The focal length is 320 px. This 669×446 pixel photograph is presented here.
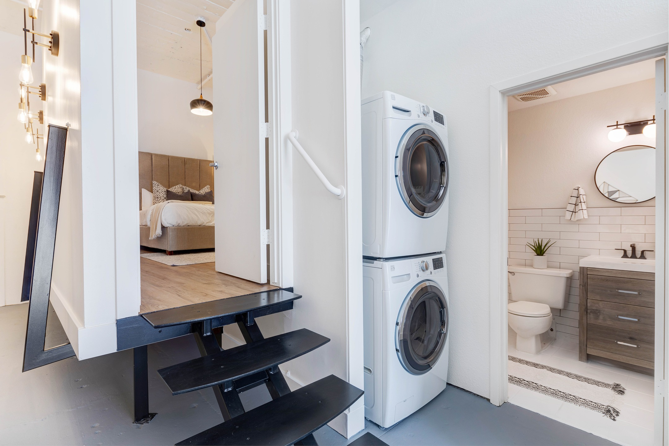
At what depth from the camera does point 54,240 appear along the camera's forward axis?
1403mm

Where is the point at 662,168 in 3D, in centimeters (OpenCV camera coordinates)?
(149, -25, 146)

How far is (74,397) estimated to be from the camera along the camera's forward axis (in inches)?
74.0

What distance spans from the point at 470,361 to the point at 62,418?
229cm

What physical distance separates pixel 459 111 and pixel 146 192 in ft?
15.2

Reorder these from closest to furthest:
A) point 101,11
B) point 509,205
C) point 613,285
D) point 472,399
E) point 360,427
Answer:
point 101,11, point 360,427, point 472,399, point 613,285, point 509,205

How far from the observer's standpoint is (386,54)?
2.52 meters

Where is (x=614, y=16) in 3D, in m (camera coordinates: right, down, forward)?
(1.35, -0.99, 1.55)

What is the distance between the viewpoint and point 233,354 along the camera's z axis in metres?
1.36

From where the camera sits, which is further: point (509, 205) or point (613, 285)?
point (509, 205)

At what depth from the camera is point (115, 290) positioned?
1383 mm

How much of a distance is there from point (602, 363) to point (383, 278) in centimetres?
221

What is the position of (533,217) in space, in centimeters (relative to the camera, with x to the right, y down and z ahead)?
(206, -6, 333)

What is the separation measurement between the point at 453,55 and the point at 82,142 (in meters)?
2.12

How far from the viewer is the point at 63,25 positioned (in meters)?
1.74

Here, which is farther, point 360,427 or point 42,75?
point 42,75

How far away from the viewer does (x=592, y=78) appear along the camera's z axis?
105 inches

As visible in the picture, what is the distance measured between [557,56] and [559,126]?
1.73 meters

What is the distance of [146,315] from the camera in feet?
4.70

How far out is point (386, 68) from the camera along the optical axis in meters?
2.52

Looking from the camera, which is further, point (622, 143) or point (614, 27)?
point (622, 143)

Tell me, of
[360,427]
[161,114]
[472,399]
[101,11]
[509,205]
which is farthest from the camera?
[161,114]

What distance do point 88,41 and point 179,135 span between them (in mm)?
4663
